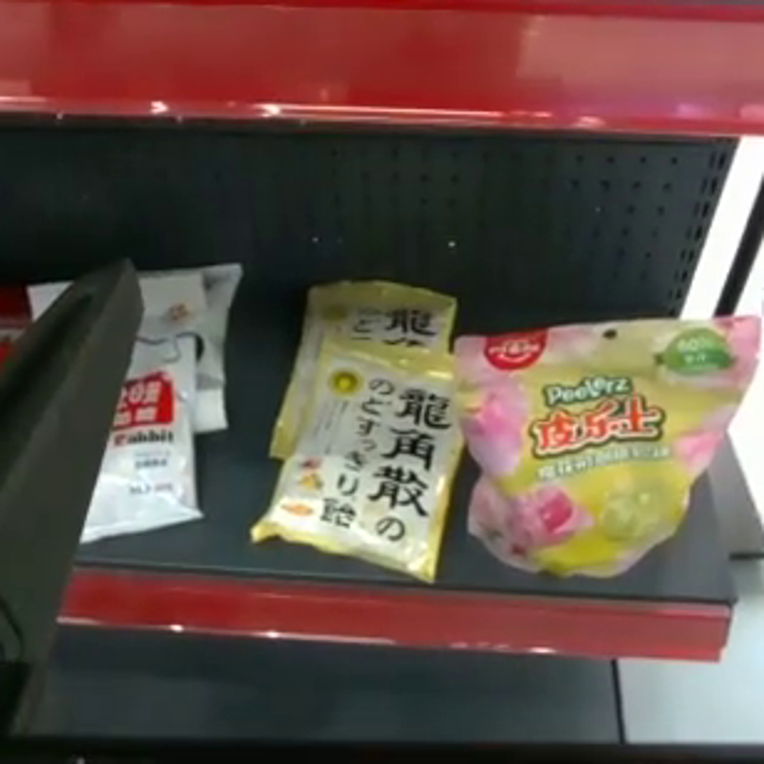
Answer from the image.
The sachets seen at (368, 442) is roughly 4.9 inches across.
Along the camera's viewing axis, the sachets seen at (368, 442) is 24.5 inches out.
